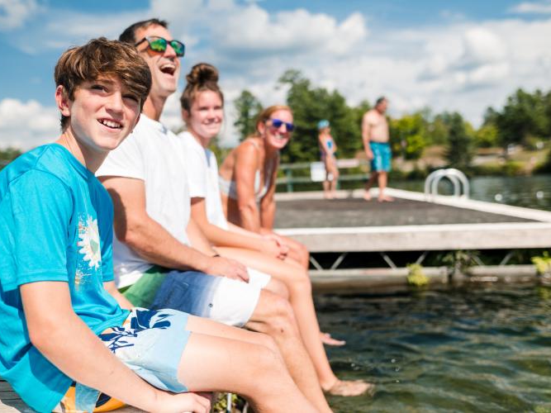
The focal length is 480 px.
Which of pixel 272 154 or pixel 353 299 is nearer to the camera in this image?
pixel 272 154

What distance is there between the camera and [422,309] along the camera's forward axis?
17.3 feet

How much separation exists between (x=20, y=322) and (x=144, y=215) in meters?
0.92

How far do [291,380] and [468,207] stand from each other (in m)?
7.69

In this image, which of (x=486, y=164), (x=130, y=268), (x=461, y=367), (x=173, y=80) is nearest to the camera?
(x=130, y=268)

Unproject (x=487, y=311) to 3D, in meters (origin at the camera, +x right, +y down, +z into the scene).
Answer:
(2.22, 1.10, 5.11)

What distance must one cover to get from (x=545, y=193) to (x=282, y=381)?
84.8ft

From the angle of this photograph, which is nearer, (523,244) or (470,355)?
(470,355)

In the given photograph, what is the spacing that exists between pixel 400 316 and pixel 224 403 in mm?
3094

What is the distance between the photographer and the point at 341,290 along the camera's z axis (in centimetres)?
623

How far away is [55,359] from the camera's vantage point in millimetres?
1328

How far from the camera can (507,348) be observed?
410 centimetres

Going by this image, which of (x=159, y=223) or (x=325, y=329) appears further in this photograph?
(x=325, y=329)

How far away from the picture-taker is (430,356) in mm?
3983

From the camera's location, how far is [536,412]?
3.00m

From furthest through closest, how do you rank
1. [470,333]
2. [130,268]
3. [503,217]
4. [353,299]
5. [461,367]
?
[503,217]
[353,299]
[470,333]
[461,367]
[130,268]

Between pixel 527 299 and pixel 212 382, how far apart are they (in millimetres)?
4994

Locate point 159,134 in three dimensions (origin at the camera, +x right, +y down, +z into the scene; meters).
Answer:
(-0.62, -0.39, 2.58)

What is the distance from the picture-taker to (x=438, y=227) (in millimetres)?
6153

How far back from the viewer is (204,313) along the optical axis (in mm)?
2266

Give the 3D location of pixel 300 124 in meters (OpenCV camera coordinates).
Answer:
(3.28, -10.95, 64.28)

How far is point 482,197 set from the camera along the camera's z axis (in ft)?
75.5

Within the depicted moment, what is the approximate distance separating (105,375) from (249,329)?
1.12 metres
